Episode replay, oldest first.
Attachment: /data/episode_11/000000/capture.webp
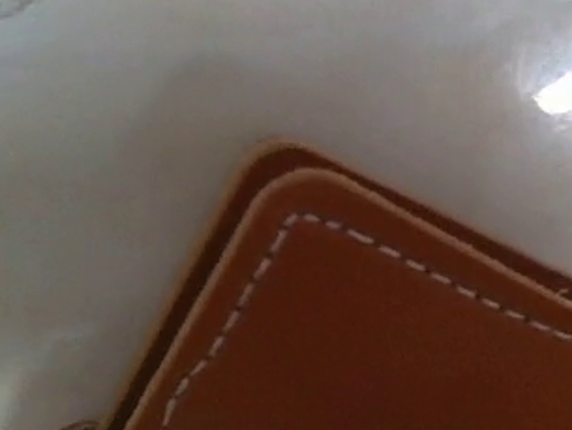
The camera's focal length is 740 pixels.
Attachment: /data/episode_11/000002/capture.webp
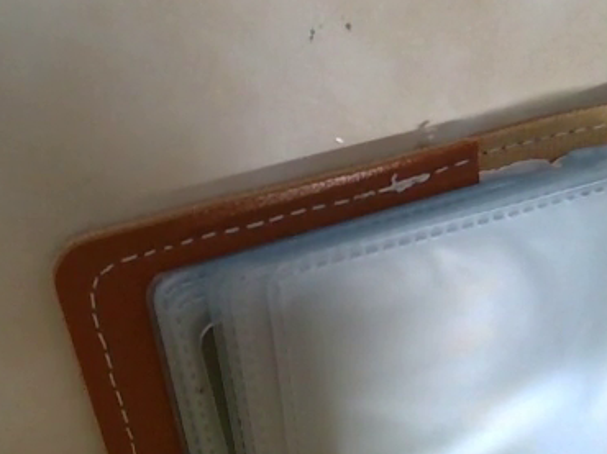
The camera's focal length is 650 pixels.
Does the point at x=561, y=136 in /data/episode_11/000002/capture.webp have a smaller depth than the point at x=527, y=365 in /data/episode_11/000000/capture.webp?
No.
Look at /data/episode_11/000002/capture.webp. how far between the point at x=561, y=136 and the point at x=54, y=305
7.3 cm.
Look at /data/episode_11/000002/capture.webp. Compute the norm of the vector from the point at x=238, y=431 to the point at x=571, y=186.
5.4 cm.
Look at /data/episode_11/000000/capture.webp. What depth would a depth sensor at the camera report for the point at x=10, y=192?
7.7 cm.
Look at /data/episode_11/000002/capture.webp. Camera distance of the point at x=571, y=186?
8.7 cm.
